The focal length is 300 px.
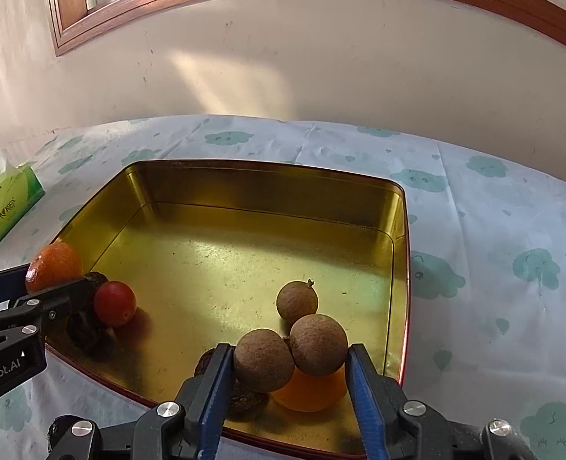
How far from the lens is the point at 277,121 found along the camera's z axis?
1.357 feet

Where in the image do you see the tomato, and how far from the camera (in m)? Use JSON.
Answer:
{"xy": [114, 303], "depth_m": 0.165}

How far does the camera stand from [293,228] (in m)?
0.24

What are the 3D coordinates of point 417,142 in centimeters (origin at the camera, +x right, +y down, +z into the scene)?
(17.5, -12.1, 35.9)

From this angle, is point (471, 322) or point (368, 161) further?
point (368, 161)

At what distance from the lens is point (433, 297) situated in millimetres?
181

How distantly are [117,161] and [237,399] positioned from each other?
0.38m

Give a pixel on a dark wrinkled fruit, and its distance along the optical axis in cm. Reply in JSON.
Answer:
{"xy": [245, 398], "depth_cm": 13.2}

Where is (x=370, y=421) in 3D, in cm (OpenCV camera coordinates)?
(2.5, 5.4, 7.0)

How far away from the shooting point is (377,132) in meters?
0.38

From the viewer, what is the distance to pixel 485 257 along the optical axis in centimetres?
20.4

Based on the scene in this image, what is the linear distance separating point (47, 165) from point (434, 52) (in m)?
0.70

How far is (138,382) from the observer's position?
14.7 cm

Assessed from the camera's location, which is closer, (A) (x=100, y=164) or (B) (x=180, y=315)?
(B) (x=180, y=315)

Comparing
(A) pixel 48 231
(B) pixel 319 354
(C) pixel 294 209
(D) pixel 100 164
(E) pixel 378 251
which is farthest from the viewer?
(D) pixel 100 164

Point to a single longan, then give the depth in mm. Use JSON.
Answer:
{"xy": [297, 300], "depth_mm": 162}

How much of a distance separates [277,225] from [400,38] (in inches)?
15.11

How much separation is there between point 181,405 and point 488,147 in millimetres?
561

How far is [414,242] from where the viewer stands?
22.1 cm

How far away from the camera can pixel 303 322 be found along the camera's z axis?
0.11 meters
